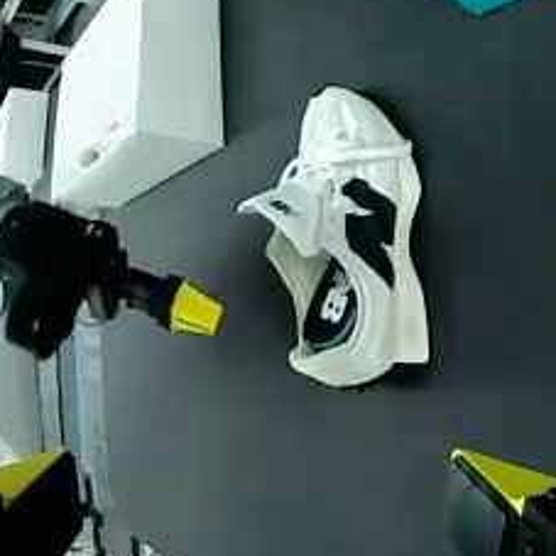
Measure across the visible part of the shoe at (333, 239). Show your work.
Actual size: about 13.9 cm
Endpoints: (270, 261), (414, 213)
Size in the image = sqrt((414 - 270)^2 + (261 - 213)^2) = 152 px
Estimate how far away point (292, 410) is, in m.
0.583
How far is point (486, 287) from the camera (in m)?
0.405
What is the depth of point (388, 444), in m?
0.476
